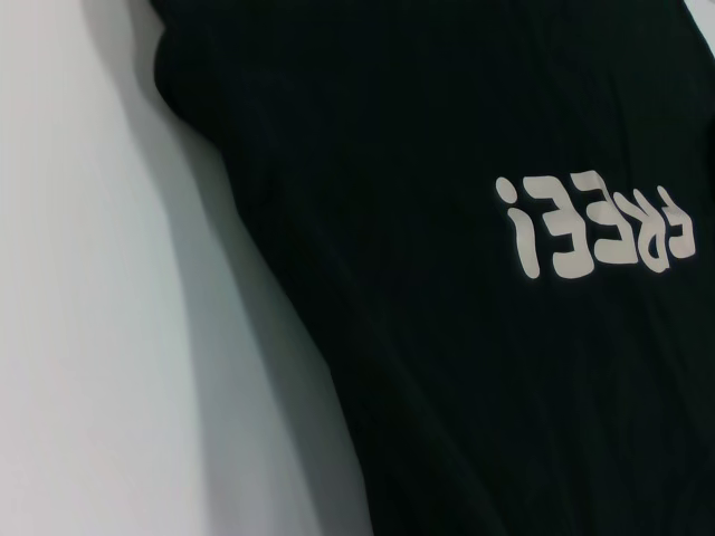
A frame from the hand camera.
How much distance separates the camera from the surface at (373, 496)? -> 8.6 in
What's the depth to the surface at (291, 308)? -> 9.0 in
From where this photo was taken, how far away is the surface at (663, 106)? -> 18.1 in
